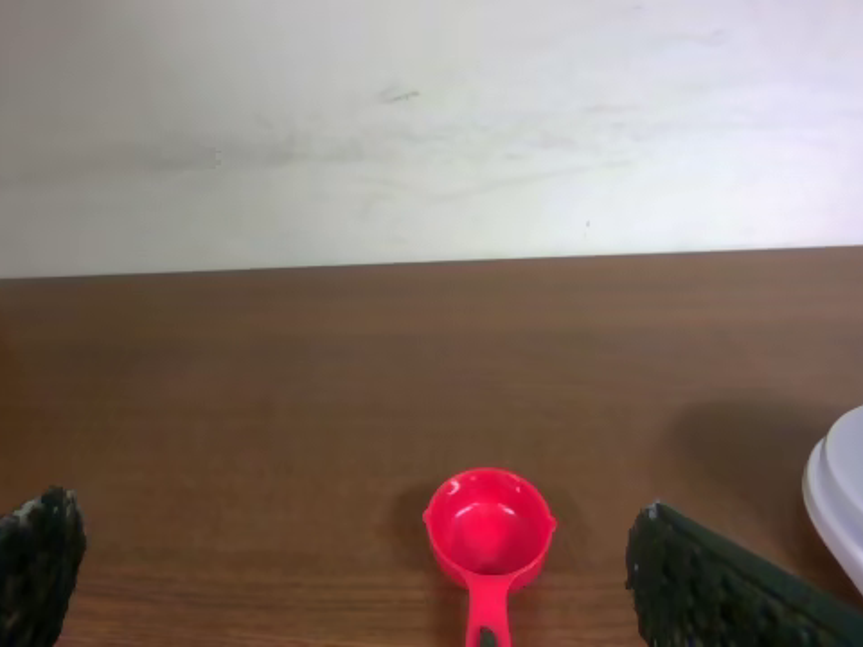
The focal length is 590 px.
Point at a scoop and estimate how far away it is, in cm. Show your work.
Position in the image: (491, 522)
Endpoints: (446, 573), (551, 537)
Size in the image = sqrt((551 - 446)^2 + (573 - 537)^2) = 111 px
Actual size ≈ 5.3 cm
Depth = focal length * actual size / size in the image = 590 * 5.3 / 111 = 28.2 cm
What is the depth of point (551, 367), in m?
0.43
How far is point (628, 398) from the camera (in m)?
0.39
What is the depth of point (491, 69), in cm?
53.3
